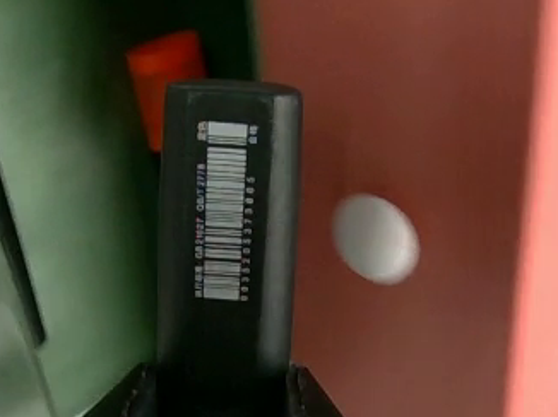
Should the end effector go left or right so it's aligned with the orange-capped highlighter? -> The answer is left.
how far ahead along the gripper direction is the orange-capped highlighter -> It's 11.2 cm.
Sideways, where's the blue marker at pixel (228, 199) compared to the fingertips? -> It's 0.2 cm right.
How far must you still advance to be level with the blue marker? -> That'd be 1.0 cm.
